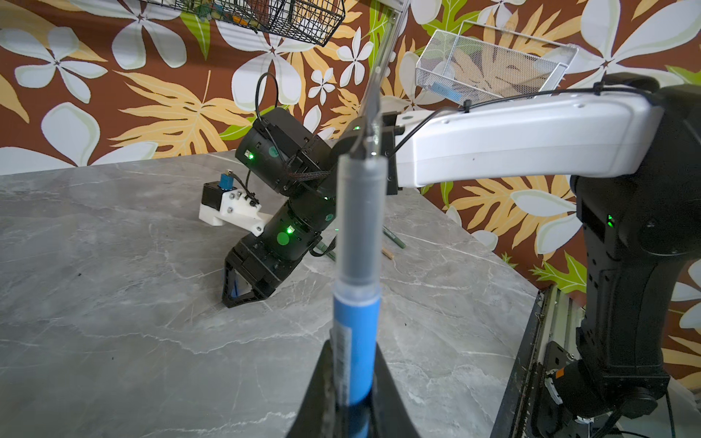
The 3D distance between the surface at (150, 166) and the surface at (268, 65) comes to 31.7 centimetres.
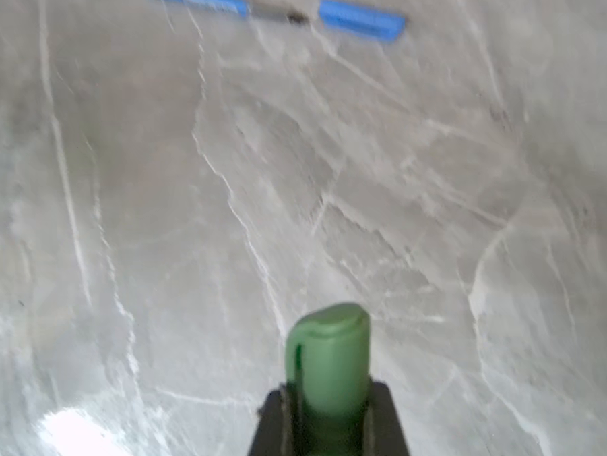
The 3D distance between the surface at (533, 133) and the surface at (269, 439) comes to 24.7 centimetres.
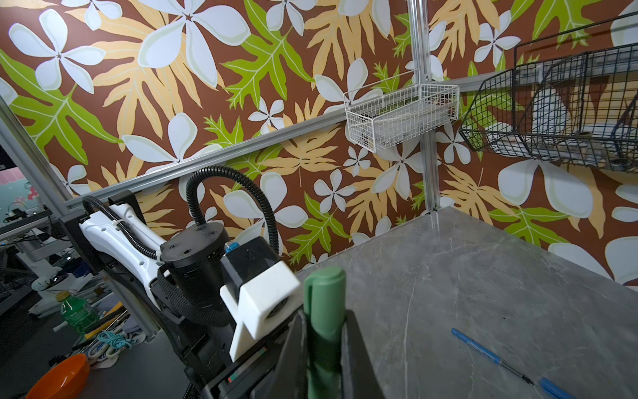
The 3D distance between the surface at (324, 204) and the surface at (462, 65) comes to 52.3 centimetres.
